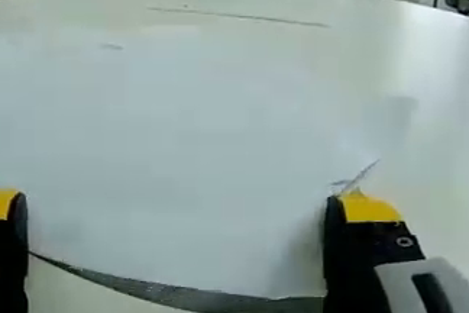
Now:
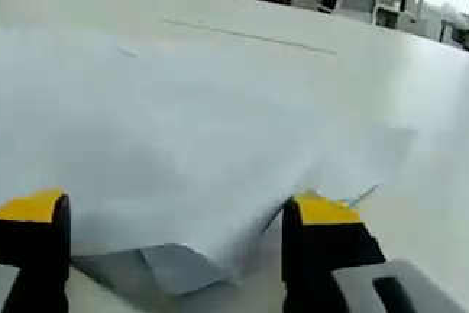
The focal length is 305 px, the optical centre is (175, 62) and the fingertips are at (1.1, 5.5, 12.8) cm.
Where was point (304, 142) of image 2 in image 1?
[298, 124]
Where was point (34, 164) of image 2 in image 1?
[18, 168]
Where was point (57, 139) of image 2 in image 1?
[41, 142]
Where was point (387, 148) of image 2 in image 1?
[387, 122]
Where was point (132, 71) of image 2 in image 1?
[119, 65]
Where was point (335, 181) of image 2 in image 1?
[331, 163]
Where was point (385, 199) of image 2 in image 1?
[389, 175]
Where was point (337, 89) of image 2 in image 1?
[332, 64]
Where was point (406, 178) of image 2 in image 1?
[408, 152]
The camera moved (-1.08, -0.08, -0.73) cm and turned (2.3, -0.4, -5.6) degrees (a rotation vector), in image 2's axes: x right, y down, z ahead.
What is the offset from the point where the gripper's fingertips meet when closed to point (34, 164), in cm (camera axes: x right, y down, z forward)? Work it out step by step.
In image 1: (18, 168)
Lens distortion: too large to triangulate
Depth by eye ~ 14.4 cm
Right of the camera ~ -7.6 cm
Down from the camera ~ 5.4 cm
Offset = (right, down, depth) - fingertips = (-7.6, 5.4, 14.4) - (1.1, 5.5, 12.8) = (-8.7, -0.1, 1.6) cm
Would closing now pinch that exact spot? no
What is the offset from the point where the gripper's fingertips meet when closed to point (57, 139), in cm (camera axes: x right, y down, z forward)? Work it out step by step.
In image 1: (41, 142)
Lens distortion: too large to triangulate
Depth by eye ~ 16.8 cm
Right of the camera ~ -7.1 cm
Down from the camera ~ 4.6 cm
Offset = (right, down, depth) - fingertips = (-7.1, 4.6, 16.8) - (1.1, 5.5, 12.8) = (-8.2, -0.9, 4.0) cm
Would closing now pinch that exact spot? no
